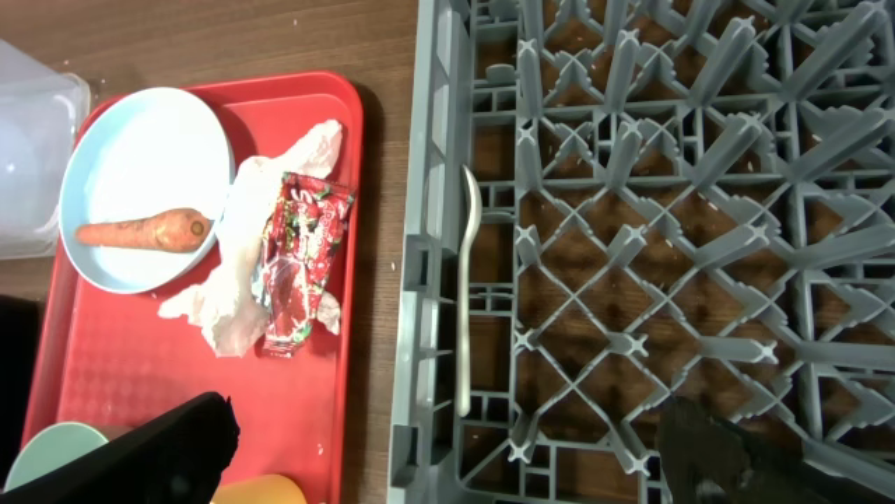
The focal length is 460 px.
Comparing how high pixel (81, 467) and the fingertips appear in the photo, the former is lower.
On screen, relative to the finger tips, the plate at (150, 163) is higher.
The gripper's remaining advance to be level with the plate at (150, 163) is 13 inches.
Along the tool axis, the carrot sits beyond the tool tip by 10 inches.
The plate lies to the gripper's left.
